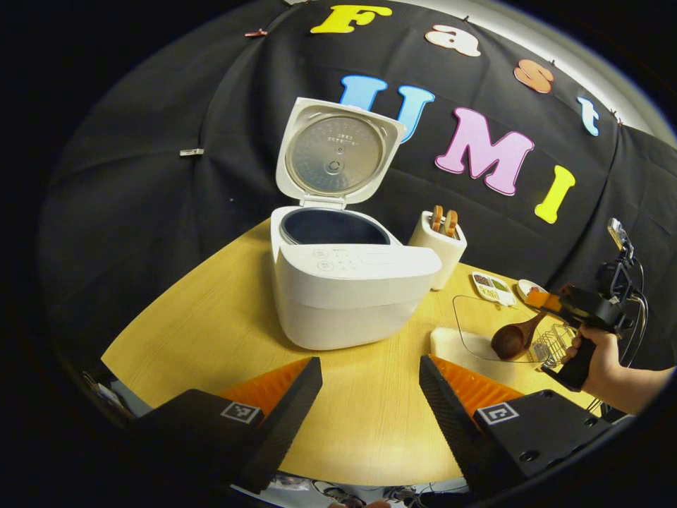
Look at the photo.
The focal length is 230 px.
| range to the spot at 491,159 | 60.9 centimeters |
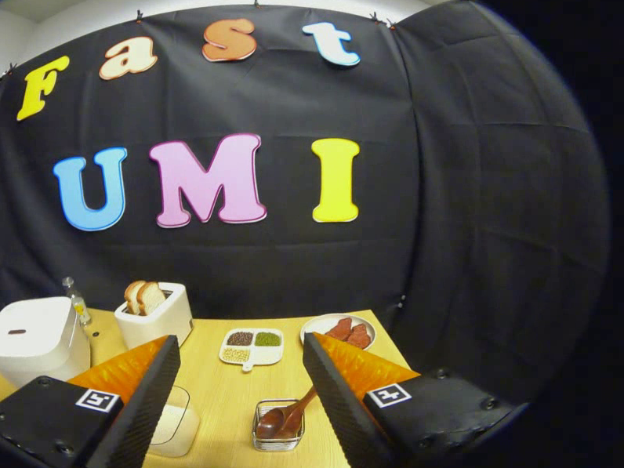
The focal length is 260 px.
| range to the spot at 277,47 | 67.6 centimeters |
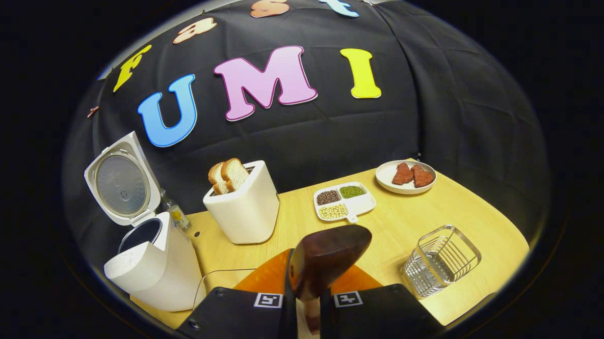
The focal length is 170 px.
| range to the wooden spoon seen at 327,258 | 5.3 centimeters |
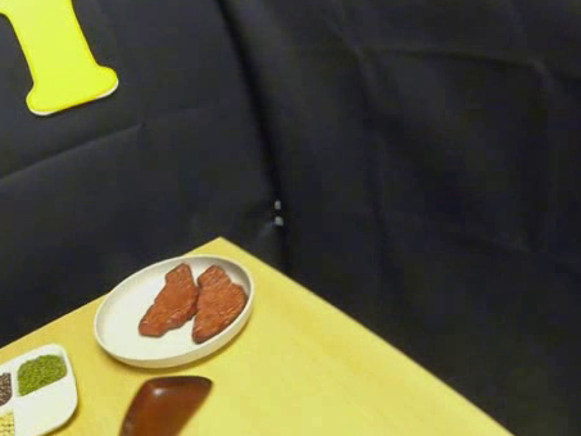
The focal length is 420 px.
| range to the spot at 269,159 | 93.9 centimeters |
